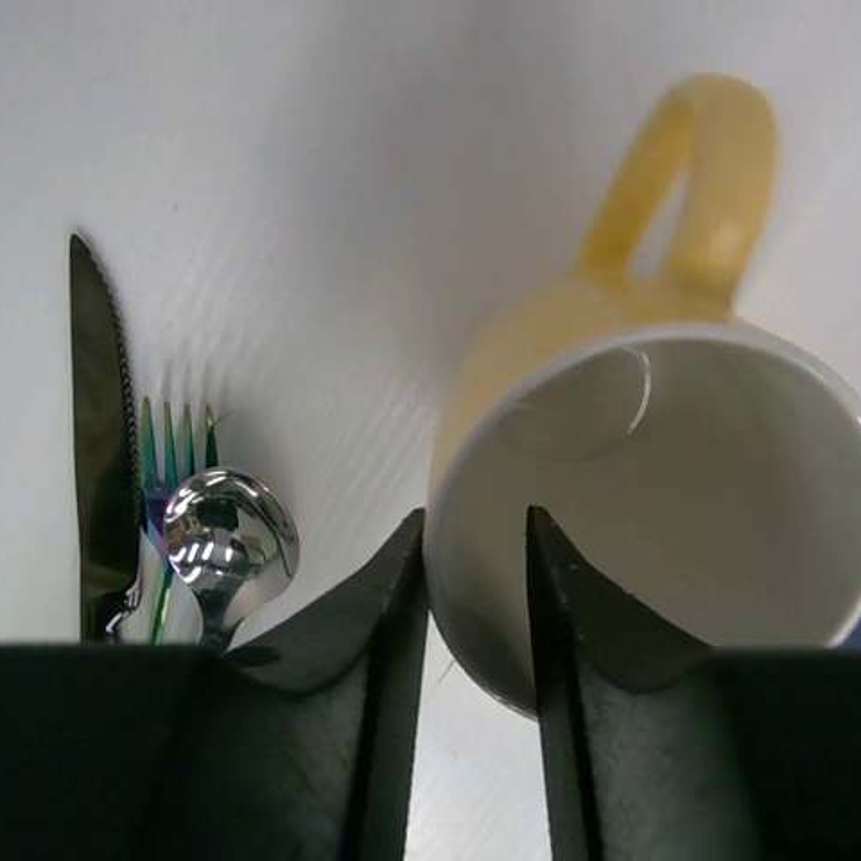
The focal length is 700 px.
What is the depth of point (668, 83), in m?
0.183
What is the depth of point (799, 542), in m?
0.132
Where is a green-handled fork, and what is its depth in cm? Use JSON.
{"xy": [162, 479], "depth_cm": 21.2}
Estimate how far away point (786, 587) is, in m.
0.131
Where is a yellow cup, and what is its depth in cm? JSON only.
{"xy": [700, 456], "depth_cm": 16.6}
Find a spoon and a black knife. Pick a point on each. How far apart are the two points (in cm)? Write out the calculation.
Spoon: at (230, 533), depth ≈ 19.4 cm
Black knife: at (106, 447), depth ≈ 20.7 cm
Offset across the image ≈ 4.8 cm
Depth offset = 20.7 - 19.4 = 1.3 cm
Total distance = sqrt(offset across the image^2 + depth offset^2) = sqrt(4.8^2 + 1.3^2) = 5.0 cm
